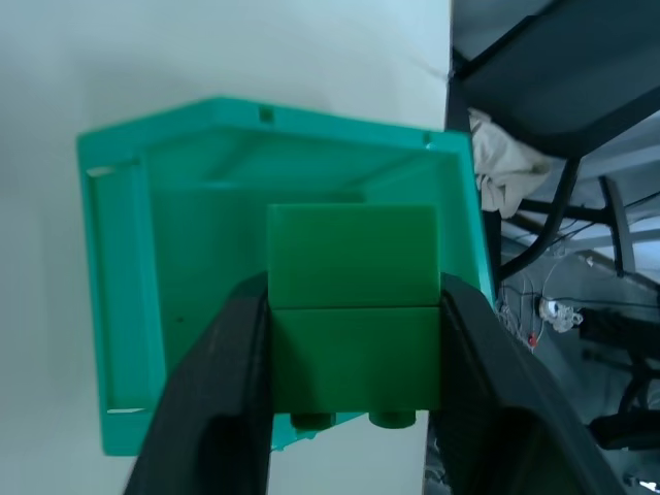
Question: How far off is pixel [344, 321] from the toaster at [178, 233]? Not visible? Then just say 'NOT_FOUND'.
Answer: NOT_FOUND

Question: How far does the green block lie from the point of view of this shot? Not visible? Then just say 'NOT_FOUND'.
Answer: It's 7.7 cm away.

